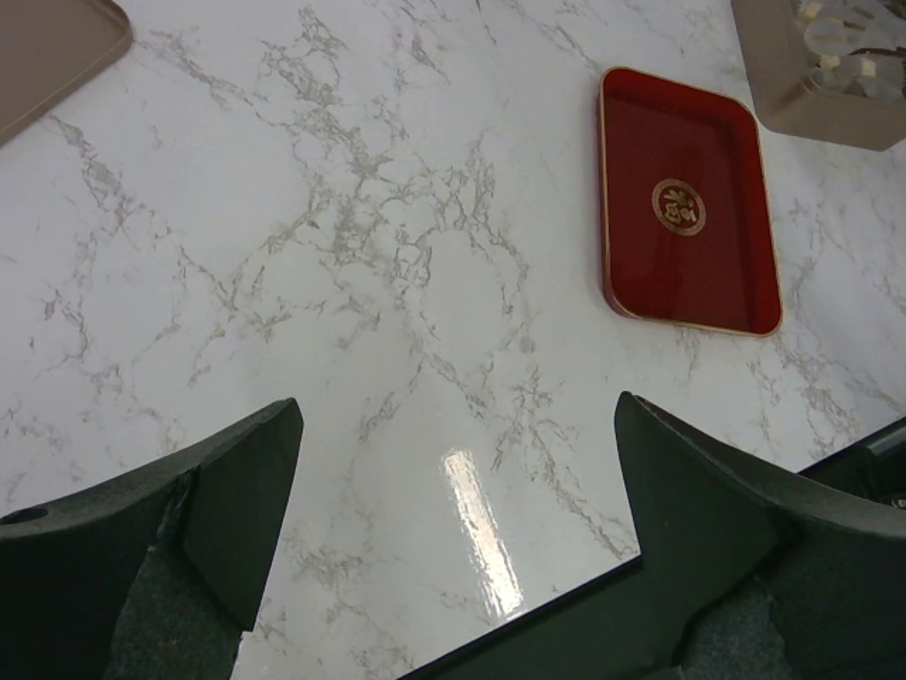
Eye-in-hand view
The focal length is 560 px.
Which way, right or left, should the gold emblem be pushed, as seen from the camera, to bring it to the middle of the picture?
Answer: Left.
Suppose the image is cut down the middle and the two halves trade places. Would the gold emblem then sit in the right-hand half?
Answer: No.
